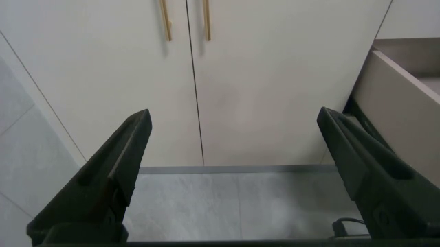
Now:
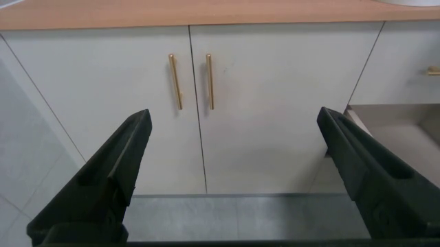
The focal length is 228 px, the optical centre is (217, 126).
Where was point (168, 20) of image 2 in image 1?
out of view
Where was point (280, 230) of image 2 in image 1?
[288, 209]
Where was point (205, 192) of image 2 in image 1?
[203, 164]
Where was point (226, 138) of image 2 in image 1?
[226, 87]
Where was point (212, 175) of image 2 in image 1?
[210, 140]
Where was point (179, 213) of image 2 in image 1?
[173, 189]
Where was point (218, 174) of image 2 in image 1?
[216, 139]
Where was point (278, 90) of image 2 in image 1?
[290, 16]
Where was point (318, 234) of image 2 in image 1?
[331, 211]
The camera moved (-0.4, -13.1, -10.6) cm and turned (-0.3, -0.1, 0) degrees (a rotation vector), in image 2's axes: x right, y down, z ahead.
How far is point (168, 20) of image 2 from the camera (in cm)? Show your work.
In image 1: out of view, so can't triangulate
Depth by eye ≈ 42.3 cm
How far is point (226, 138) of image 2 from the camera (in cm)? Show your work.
In image 1: (226, 87)
Lens distortion: small
Corrected for the turn = (226, 87) rotated by (0.3, 0.1, 0) degrees = (226, 86)
Parallax in y = 86 - 138 = -52 px
Pixels from centre = 86 - 126 = -40 px
Depth = (focal length · move down - pixels from centre · move ahead) / parallax = (228 · (-13.1) - (-40) · (-10.6)) / (-52) = (-2986.8 - 424) / (-52) = -3410.8 / (-52) = 65.6 cm
